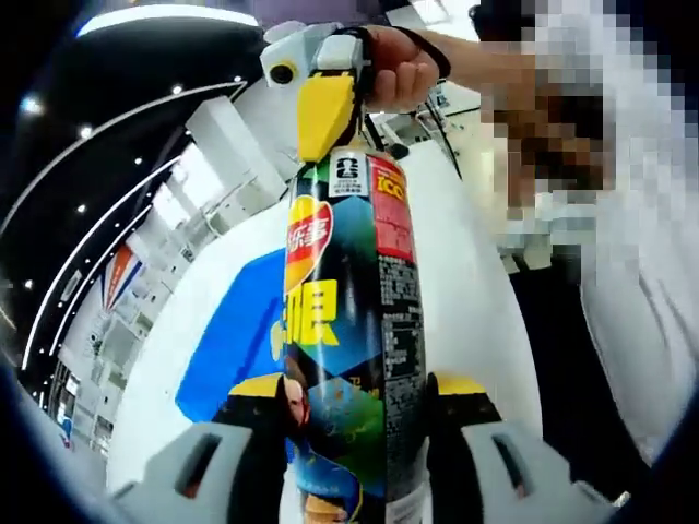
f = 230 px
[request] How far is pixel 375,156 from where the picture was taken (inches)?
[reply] 4.0 in
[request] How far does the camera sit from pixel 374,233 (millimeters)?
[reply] 95 mm
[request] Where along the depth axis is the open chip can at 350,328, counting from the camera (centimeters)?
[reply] 7.9 cm
